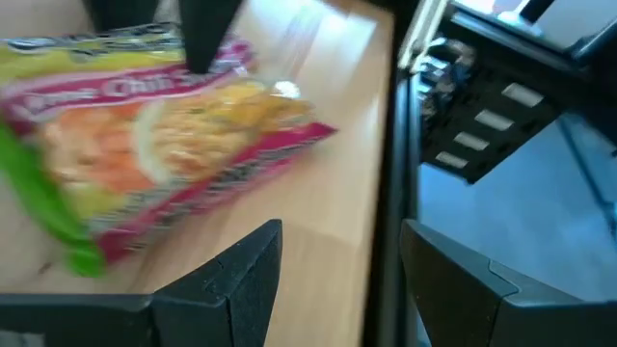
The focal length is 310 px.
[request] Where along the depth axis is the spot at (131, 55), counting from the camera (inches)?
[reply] Depth: 5.7 in.
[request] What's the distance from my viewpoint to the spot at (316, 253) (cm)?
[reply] 15.4 cm, roughly.
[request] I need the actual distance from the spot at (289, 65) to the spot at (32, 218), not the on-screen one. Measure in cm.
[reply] About 18.0 cm, straight-line.
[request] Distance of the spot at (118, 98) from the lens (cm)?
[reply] About 13.3 cm from the camera.
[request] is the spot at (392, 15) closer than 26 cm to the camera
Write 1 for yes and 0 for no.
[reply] 0
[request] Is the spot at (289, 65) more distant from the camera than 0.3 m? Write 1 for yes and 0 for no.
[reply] 0
